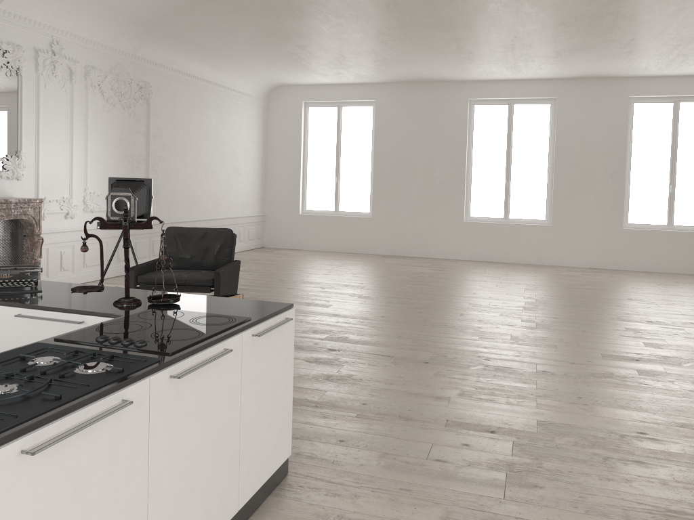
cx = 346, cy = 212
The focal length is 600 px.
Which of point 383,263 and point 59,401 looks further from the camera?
point 383,263

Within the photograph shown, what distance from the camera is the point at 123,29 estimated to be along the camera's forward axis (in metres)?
8.90

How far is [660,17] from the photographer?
7824 millimetres

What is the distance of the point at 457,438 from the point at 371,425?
0.53 m

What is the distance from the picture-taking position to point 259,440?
2.71m

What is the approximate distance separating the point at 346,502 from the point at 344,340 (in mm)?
2974

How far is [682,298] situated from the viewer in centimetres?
876

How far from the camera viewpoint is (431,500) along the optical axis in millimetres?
2866

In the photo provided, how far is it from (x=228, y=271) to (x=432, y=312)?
8.23 ft

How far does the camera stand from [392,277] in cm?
1004

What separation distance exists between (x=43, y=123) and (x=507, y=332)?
630 cm

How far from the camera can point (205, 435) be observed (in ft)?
7.39

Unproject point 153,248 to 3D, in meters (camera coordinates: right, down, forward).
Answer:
(-3.27, 0.62, 10.12)

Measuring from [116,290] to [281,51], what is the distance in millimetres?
7819

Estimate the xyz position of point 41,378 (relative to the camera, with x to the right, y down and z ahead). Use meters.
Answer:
(-0.92, 0.50, 1.80)

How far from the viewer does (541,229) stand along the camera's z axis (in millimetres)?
12407

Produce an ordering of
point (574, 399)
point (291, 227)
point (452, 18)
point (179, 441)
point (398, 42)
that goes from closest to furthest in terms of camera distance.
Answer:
1. point (179, 441)
2. point (574, 399)
3. point (452, 18)
4. point (398, 42)
5. point (291, 227)

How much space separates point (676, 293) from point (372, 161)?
6.70 metres

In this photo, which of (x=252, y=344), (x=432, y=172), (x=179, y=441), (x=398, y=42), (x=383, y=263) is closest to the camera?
(x=179, y=441)

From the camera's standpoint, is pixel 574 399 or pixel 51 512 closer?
pixel 51 512

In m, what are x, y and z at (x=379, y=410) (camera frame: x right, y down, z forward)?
(0.22, 1.33, 4.01)

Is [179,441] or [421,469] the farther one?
[421,469]

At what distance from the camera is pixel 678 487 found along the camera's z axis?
3.06 meters
